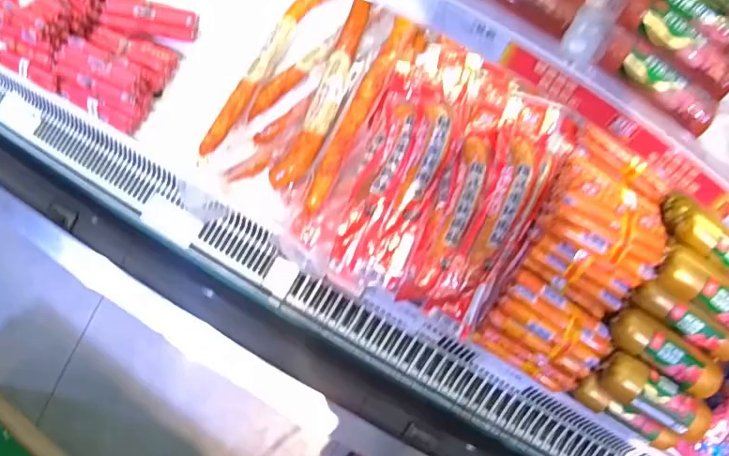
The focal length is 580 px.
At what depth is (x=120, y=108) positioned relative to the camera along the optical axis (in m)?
0.762

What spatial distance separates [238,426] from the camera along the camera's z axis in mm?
1134

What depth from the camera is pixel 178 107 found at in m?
0.809

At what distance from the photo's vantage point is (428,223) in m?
0.757

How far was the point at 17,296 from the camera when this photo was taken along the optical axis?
1141 millimetres

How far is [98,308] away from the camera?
1129 mm

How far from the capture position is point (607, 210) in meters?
0.676
